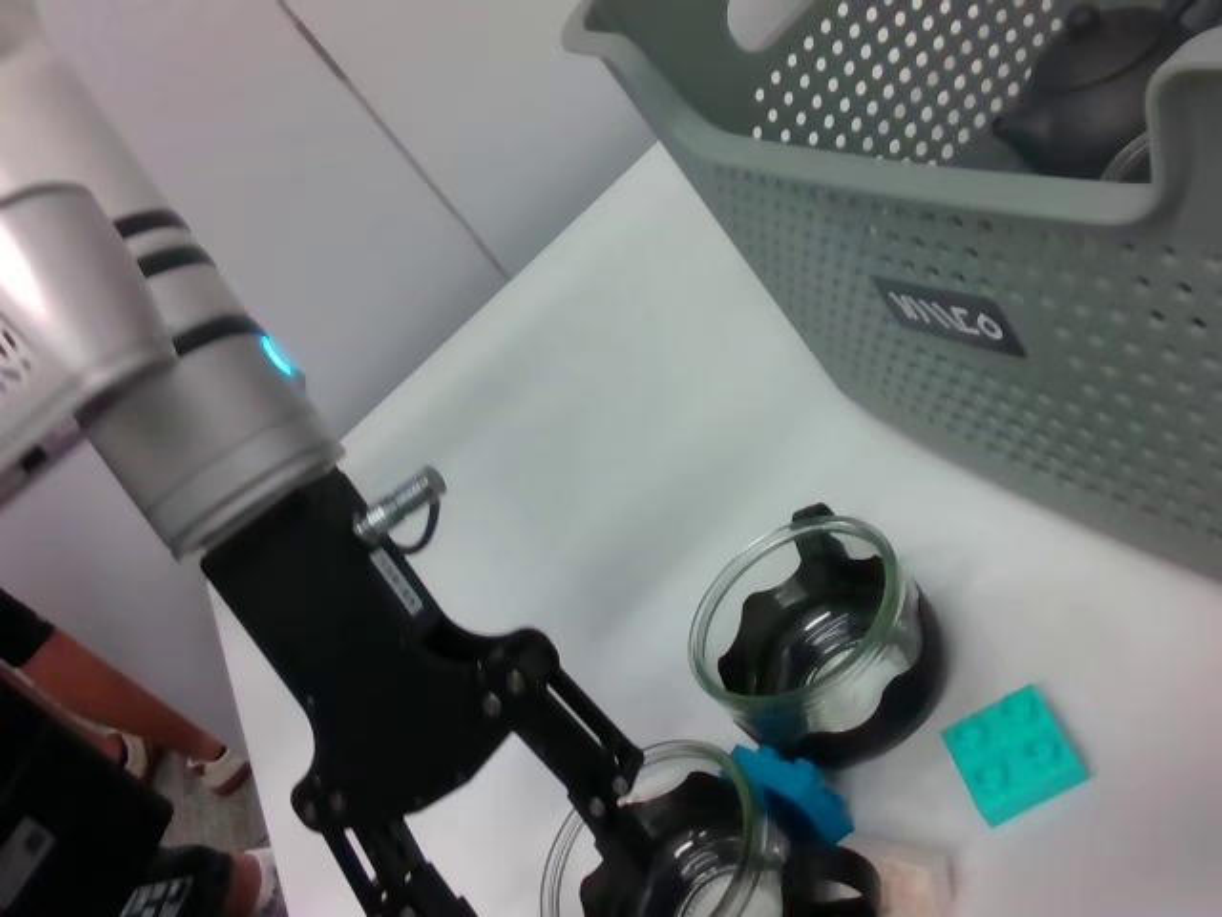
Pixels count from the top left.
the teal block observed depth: 33 cm
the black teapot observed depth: 46 cm
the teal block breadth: 3 cm
